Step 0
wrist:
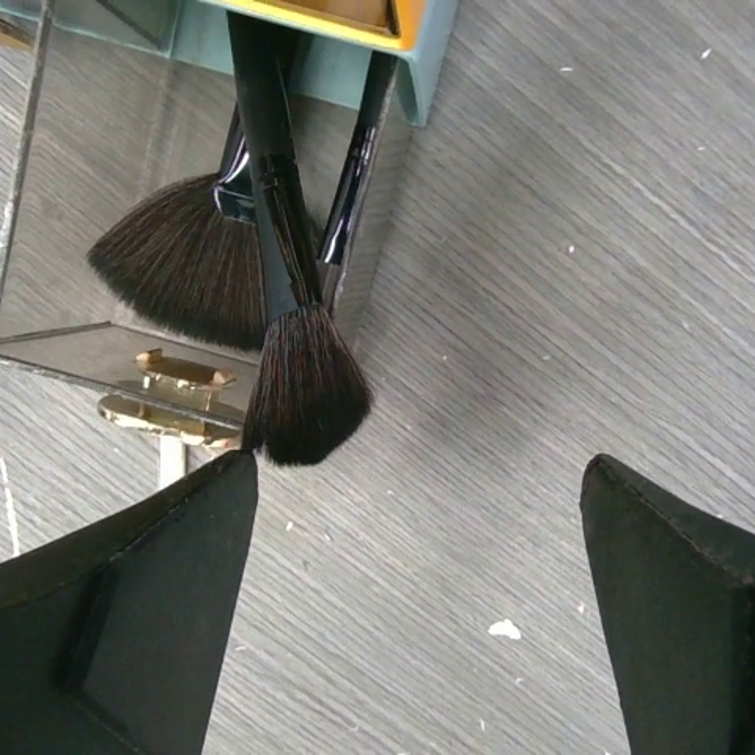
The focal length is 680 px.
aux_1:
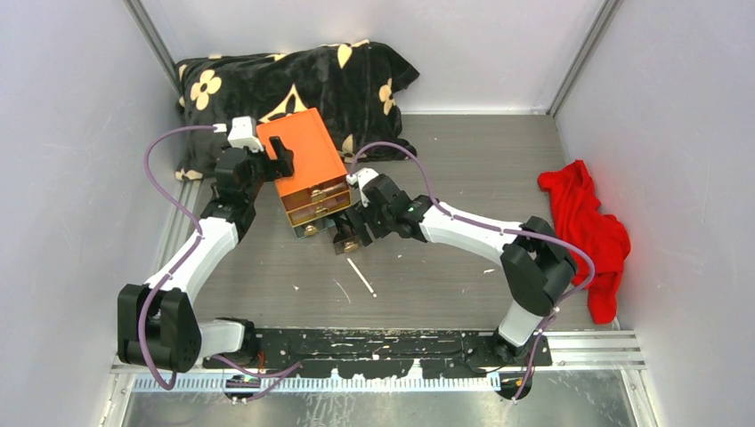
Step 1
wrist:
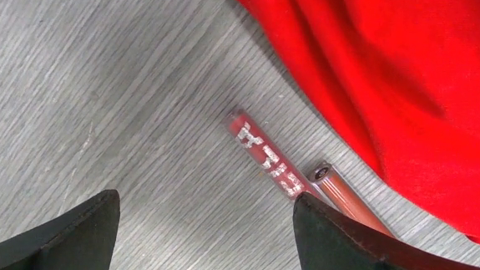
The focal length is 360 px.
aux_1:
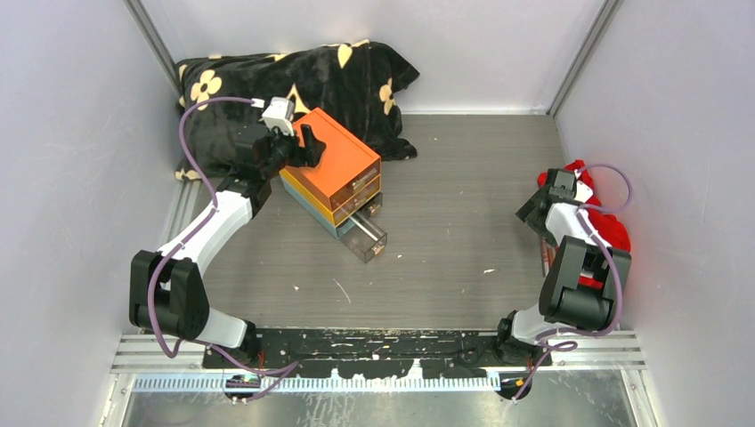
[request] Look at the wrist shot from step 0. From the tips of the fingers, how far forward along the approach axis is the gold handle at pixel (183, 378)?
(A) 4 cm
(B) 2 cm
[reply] (A) 4 cm
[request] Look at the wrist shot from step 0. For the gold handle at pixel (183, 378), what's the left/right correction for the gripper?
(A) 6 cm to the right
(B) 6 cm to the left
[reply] (B) 6 cm to the left
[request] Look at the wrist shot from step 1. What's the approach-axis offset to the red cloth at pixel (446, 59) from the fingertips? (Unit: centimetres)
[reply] 1 cm.
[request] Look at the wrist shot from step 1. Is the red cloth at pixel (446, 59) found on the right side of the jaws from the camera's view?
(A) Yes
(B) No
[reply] (A) Yes
